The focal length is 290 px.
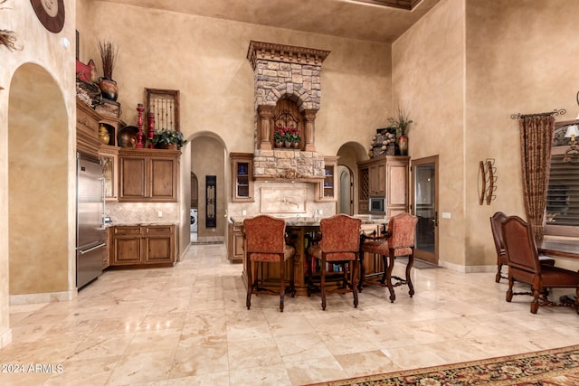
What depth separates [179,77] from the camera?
6746mm

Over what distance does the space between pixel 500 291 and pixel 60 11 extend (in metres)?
7.24

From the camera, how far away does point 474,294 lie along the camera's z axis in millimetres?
4316

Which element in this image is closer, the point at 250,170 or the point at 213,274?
the point at 213,274

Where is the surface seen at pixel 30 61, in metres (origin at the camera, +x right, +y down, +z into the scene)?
(-2.77, -1.40, 3.14)

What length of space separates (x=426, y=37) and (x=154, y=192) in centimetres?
690

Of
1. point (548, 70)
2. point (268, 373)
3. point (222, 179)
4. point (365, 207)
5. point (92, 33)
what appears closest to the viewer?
point (268, 373)

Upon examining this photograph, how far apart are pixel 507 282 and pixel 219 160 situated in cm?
863

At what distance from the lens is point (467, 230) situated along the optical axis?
5.61 m

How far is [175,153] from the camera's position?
6.20 m

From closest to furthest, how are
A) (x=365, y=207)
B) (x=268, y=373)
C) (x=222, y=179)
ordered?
(x=268, y=373), (x=365, y=207), (x=222, y=179)

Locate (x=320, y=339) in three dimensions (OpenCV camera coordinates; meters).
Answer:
(0.31, 1.44, 2.90)

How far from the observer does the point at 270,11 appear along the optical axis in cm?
670

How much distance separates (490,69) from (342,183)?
6637 millimetres

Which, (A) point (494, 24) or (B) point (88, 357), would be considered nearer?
(B) point (88, 357)

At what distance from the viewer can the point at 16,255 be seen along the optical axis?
391 cm

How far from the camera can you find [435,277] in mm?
5316

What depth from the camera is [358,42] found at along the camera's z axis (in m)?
7.89

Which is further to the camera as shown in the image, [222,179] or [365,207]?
[222,179]

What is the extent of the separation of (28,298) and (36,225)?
98cm

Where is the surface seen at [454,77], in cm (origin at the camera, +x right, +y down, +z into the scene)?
(325, -228, 578)

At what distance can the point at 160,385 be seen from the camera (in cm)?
218

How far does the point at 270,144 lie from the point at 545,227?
556 cm
